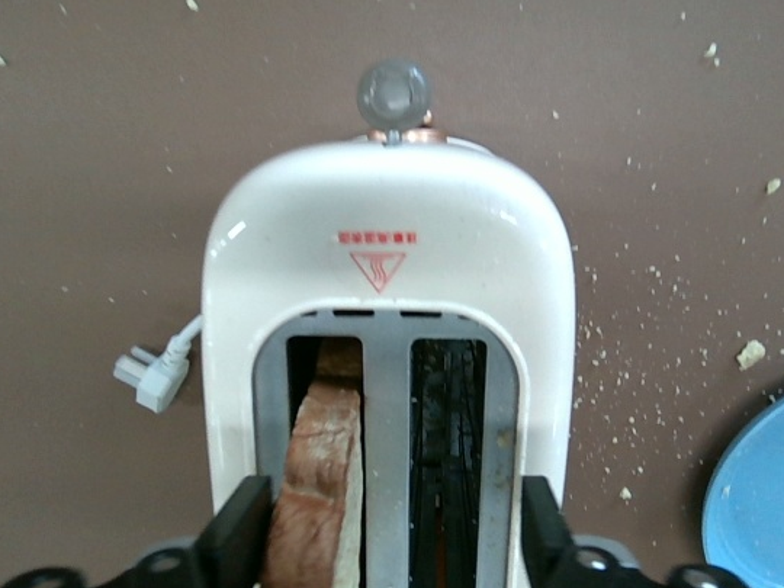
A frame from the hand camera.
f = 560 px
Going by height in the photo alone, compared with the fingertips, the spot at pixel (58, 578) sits lower.
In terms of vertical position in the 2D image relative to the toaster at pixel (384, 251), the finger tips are further down.
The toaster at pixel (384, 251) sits 7.3 cm from the gripper's fingertips.
